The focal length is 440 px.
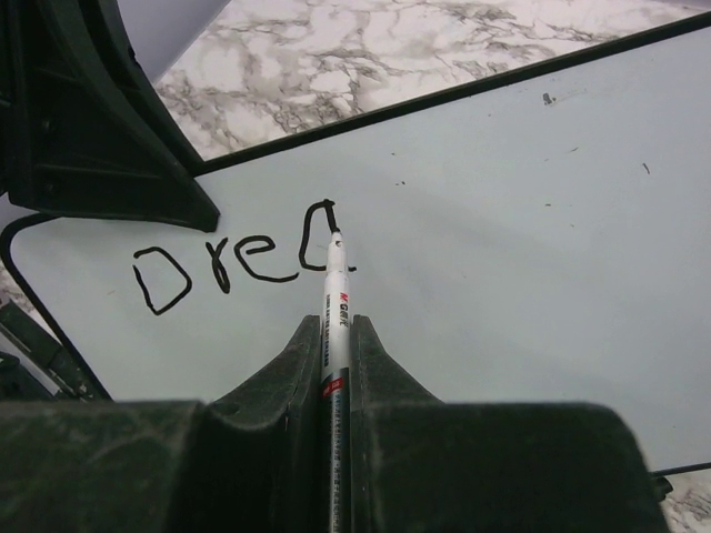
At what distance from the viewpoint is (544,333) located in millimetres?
261

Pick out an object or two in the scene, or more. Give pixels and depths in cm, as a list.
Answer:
- marker [334, 279]: 15.9 cm

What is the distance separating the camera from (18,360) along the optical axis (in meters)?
0.499

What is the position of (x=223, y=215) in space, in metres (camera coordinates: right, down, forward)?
(-0.069, -0.027, 0.224)

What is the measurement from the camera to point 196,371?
0.271m

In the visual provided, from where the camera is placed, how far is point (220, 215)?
0.735ft

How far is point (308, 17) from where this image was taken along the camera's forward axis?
0.636m

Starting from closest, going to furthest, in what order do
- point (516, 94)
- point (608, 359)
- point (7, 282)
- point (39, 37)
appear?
1. point (39, 37)
2. point (516, 94)
3. point (608, 359)
4. point (7, 282)

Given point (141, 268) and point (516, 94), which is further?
point (141, 268)

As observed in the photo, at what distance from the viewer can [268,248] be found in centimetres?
23.3

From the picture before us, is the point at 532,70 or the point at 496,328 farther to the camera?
the point at 496,328

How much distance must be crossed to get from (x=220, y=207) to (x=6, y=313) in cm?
48.1

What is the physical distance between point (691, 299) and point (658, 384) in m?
0.065

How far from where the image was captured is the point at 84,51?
16.3 centimetres

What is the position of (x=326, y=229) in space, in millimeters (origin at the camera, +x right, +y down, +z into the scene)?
(-17, -21, 228)

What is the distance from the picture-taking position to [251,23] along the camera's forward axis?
0.658 m

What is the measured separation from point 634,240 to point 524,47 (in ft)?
1.287

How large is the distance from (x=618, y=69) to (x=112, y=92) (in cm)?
21.8
